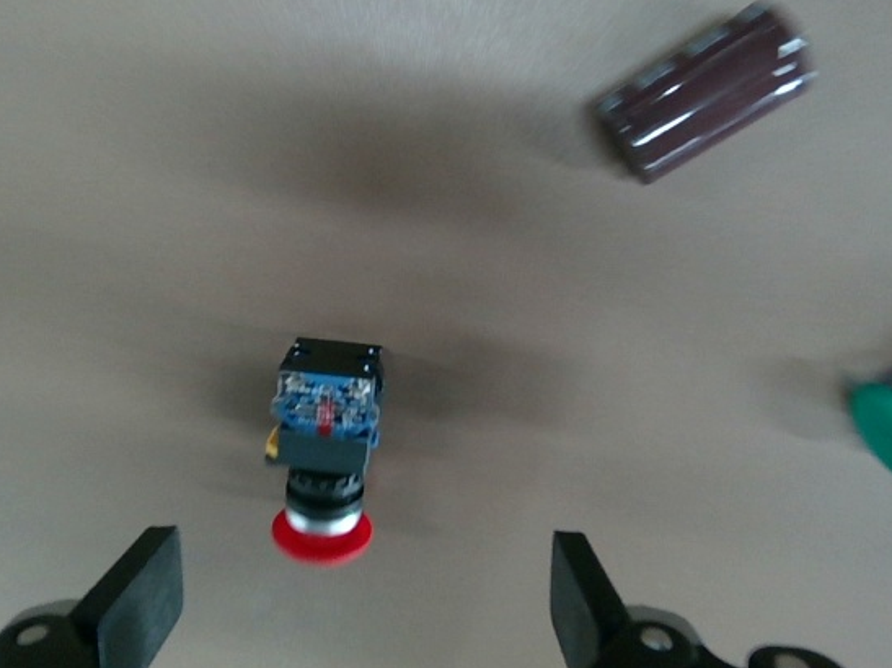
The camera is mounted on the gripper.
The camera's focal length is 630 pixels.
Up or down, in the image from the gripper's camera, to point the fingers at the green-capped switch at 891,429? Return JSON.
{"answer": "up"}
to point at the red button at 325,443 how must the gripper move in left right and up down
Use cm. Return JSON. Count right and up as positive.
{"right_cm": -2.0, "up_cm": 0.8}
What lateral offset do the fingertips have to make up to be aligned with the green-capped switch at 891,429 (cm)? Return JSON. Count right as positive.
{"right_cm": 18.1}
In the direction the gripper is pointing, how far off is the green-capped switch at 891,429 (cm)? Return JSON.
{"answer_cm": 5.8}
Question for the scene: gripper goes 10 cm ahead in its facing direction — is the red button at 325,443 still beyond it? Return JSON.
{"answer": false}
